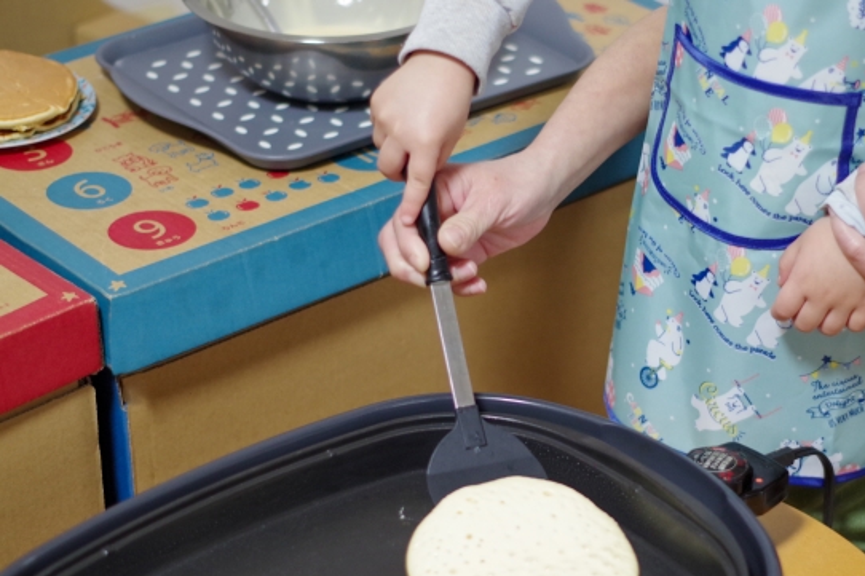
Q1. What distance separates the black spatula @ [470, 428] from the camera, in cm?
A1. About 108.8cm.

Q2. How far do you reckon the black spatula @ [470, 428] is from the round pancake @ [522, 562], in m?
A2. About 0.099m.

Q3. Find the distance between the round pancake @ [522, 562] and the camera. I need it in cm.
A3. About 103.7cm.

